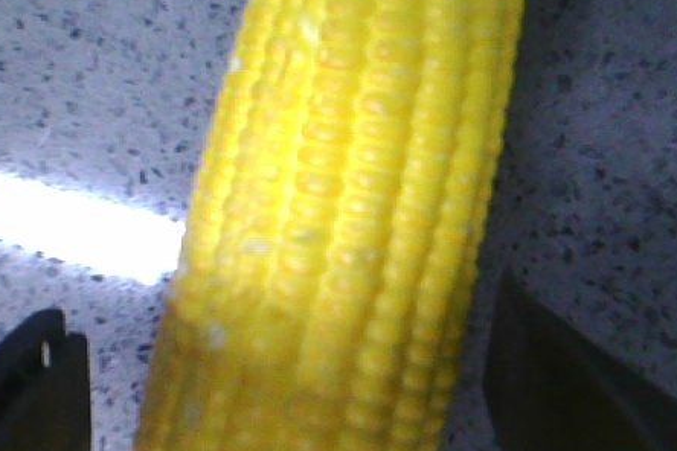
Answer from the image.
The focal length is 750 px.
Q1. From fingertips to the corn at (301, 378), what's the distance?
A1. 3 mm

